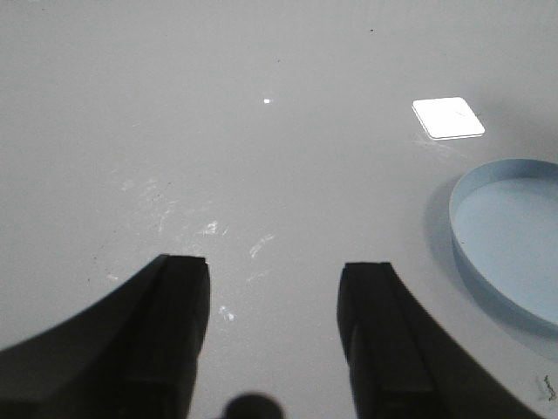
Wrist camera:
the spot at pixel x=212, y=210 or the spot at pixel x=377, y=389 farther away: the spot at pixel x=212, y=210
the spot at pixel x=238, y=228 camera range: 15.4 inches
lens-to-spot at pixel x=272, y=220 distance: 15.7 inches
deeper of the spot at pixel x=432, y=172 and the spot at pixel x=513, y=357: the spot at pixel x=432, y=172
the spot at pixel x=521, y=257 camera distance: 14.8 inches
